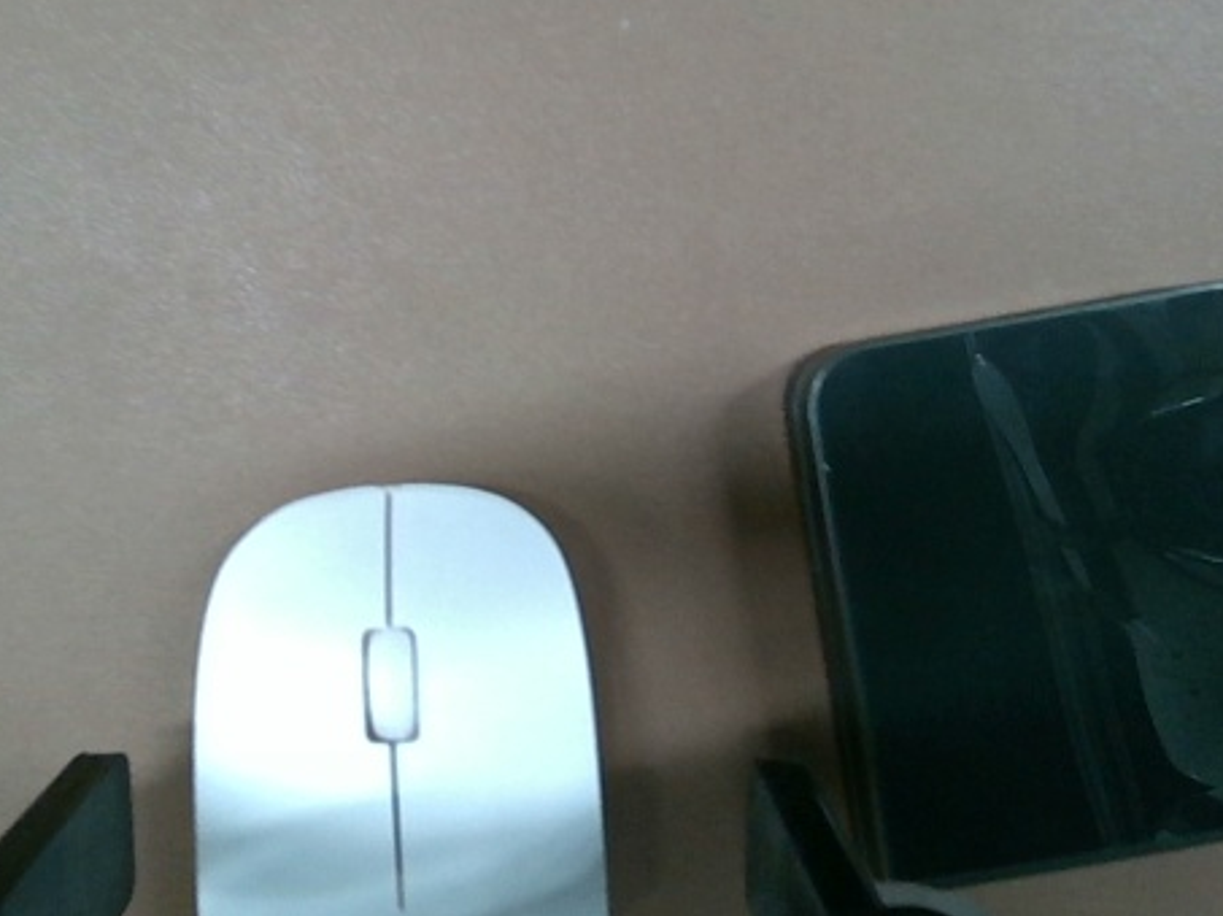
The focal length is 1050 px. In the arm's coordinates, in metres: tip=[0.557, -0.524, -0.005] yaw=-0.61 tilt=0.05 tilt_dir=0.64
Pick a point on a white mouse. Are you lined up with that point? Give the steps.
White mouse: pixel (398, 766)
Spot straight below the gripper: (442, 783)
Error right in the picture: about -0.005 m
Error up in the picture: about 0.012 m
Picture right, in the arm's axes = (cos(yaw), sin(yaw)) = (cos(-0.61), sin(-0.61)) = (0.820, -0.573)
Picture up, in the arm's axes = (-sin(yaw), cos(yaw)) = (0.573, 0.820)
Move = error right * picture right + error up * picture up = -0.005 * (0.820, -0.573) + 0.012 * (0.573, 0.820) = (0.003, 0.013) m
Goal = tip + move = (0.557, -0.524) + (0.003, 0.013) = (0.560, -0.511) m
Distance to move = sqrt(0.003^2 + 0.013^2) = 0.013 m
Lined up (within 0.02 m)? 0.013 < 0.02, so yes
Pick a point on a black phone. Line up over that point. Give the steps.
Black phone: pixel (1065, 579)
Spot straight below the gripper: (442, 783)
Error right in the picture: about 0.092 m
Error up in the picture: about 0.033 m
Picture right, in the arm's axes = (cos(yaw), sin(yaw)) = (cos(-0.61), sin(-0.61)) = (0.820, -0.573)
Picture up, in the arm's axes = (-sin(yaw), cos(yaw)) = (0.573, 0.820)
Move = error right * picture right + error up * picture up = 0.092 * (0.820, -0.573) + 0.033 * (0.573, 0.820) = (0.094, -0.026) m
Goal = tip + move = (0.557, -0.524) + (0.094, -0.026) = (0.651, -0.550) m
Distance to move = sqrt(0.094^2 + (-0.026)^2) = 0.098 m
Already lined up (within 0.02 m)? 0.098 >= 0.02, so no
